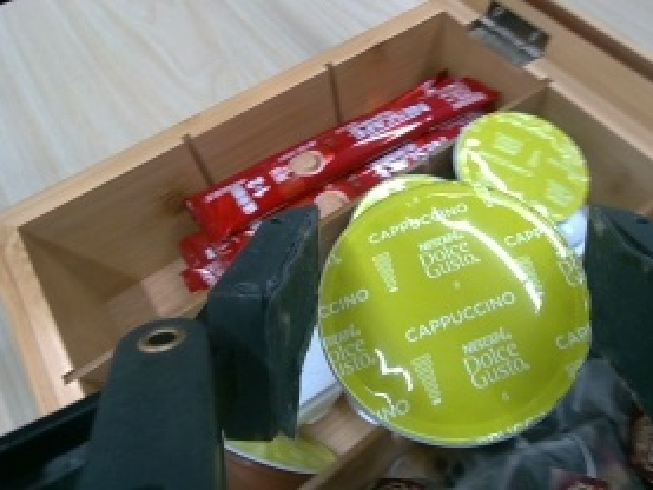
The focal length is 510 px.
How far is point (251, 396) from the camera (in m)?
0.071
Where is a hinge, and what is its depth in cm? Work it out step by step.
Location: (500, 29)
Edge pixels: (498, 51), (519, 19)
Span in pixels = sqrt((519 - 498)**2 + (51 - 19)**2) = 38 px
Real span ~ 1.8 cm
Distance = focal length * real span / span in pixels = 510 * 1.8 / 38 = 24.2 cm
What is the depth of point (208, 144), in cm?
21.7
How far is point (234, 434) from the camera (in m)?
0.073
